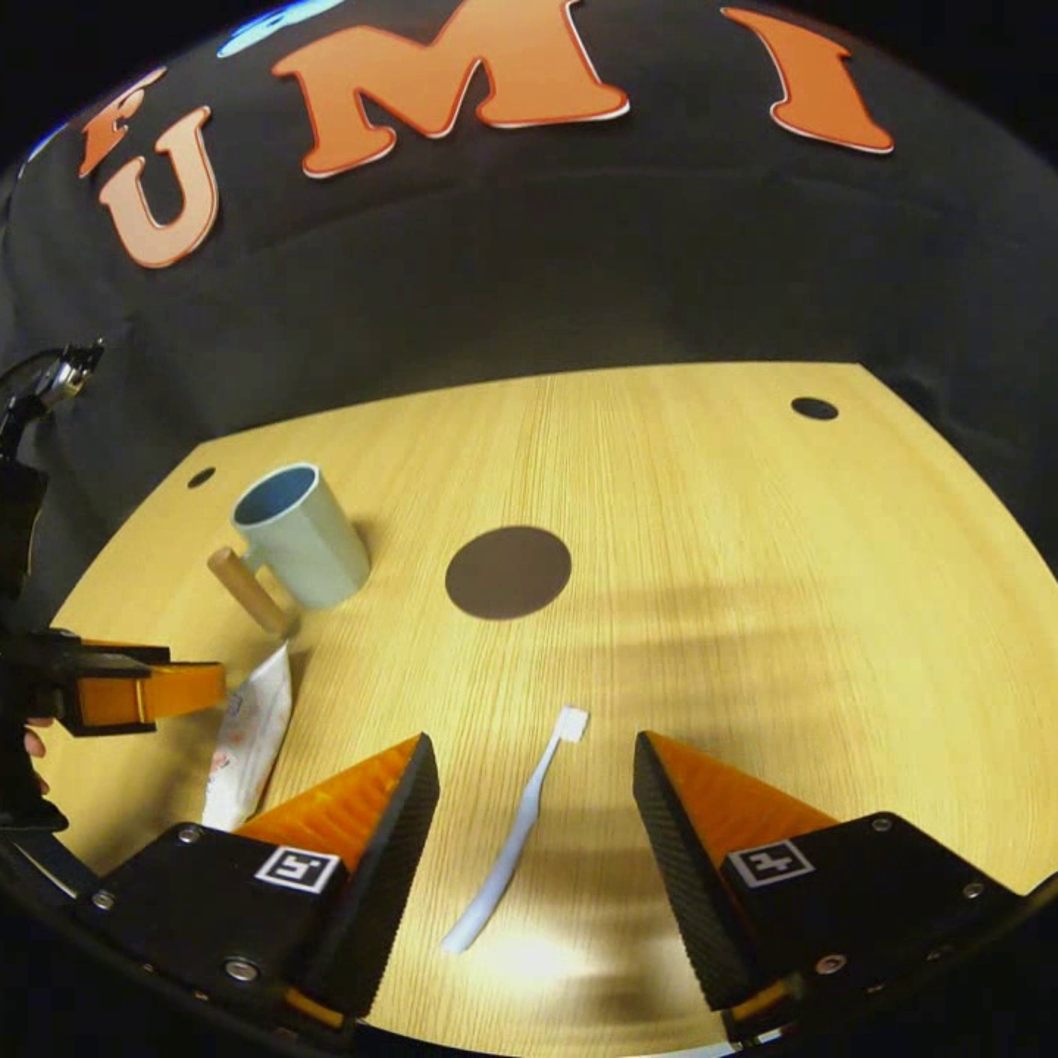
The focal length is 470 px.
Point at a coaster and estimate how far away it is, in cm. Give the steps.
Location: (507, 572)
Edge pixels: (445, 573), (570, 573)
Size in the image = 570 - 445 = 125 px
True size ≈ 8.1 cm
Distance = focal length · true size / size in the image = 470 · 8.1 / 125 = 30.5 cm
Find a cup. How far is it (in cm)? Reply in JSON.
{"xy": [303, 537], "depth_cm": 26.3}
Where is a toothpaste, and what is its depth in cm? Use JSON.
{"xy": [250, 736], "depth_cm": 21.8}
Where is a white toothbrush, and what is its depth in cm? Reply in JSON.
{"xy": [516, 838], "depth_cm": 17.1}
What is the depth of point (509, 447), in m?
0.412
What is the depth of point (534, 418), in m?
0.447
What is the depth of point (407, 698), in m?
0.241
